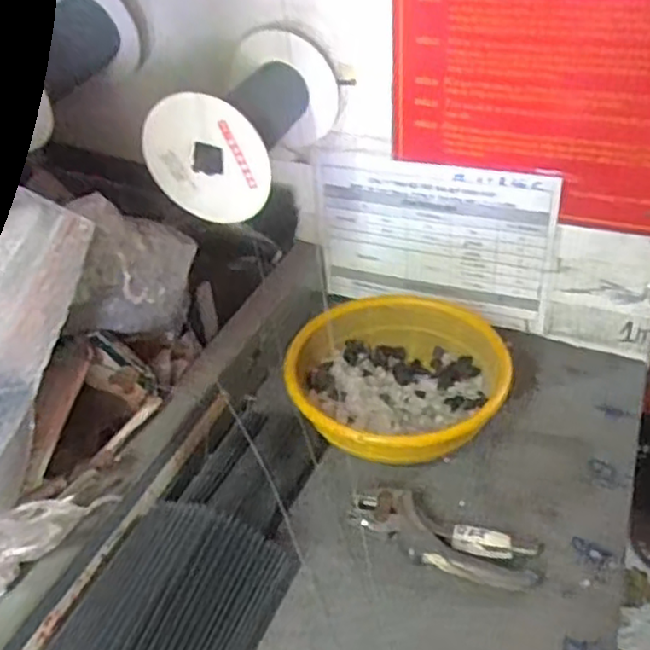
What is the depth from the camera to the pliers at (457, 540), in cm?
63.1
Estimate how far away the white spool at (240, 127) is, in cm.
74.0
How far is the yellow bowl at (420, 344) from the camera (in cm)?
75.9
